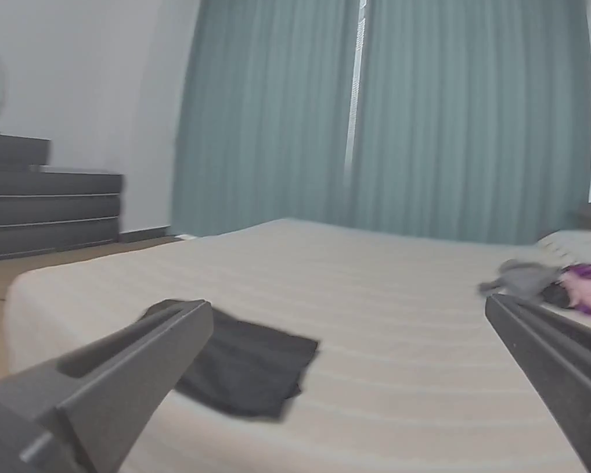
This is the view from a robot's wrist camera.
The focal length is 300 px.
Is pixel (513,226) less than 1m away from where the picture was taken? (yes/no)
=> no
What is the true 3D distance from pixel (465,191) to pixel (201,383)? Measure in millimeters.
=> 1815mm
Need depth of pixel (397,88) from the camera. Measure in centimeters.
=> 173.8cm
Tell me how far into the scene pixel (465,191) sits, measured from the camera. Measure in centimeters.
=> 170.7cm
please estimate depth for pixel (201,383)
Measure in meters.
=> 0.439m
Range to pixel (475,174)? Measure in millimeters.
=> 1657mm
